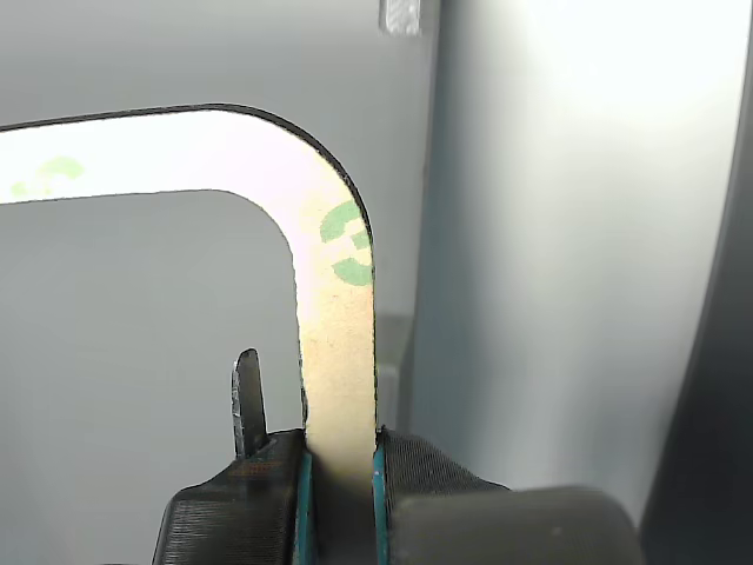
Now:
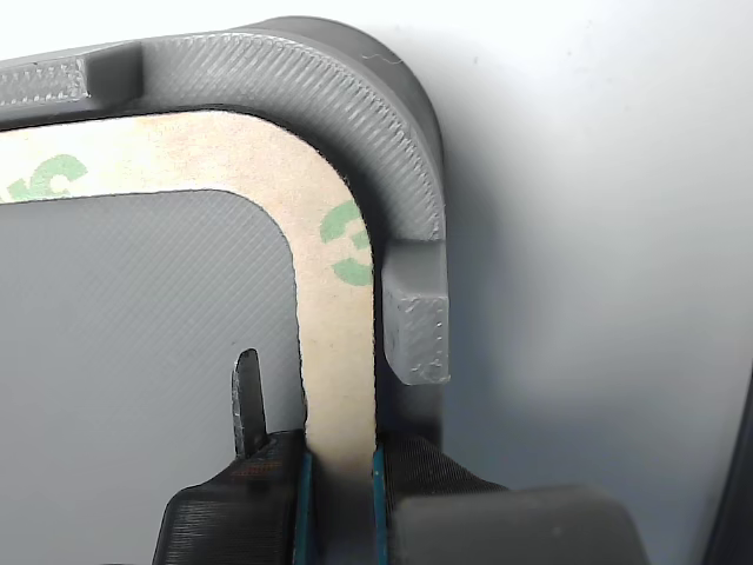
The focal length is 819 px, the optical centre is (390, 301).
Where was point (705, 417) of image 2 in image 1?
[683, 221]
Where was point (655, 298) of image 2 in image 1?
[637, 98]
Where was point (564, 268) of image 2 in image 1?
[557, 59]
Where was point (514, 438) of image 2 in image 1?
[507, 210]
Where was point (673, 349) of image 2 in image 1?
[653, 148]
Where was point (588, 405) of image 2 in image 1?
[575, 188]
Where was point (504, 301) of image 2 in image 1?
[504, 81]
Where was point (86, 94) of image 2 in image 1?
out of view
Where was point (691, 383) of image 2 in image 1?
[669, 184]
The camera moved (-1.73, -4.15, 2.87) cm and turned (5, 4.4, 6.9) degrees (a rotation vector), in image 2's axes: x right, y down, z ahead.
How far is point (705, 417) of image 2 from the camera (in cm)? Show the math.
Same point in image 1: (683, 221)
Lens distortion: too large to triangulate
Depth by eye ≈ 19.0 cm
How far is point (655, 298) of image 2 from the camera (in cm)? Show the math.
Same point in image 1: (637, 98)
Lens distortion: too large to triangulate
Depth by eye ≈ 17.7 cm
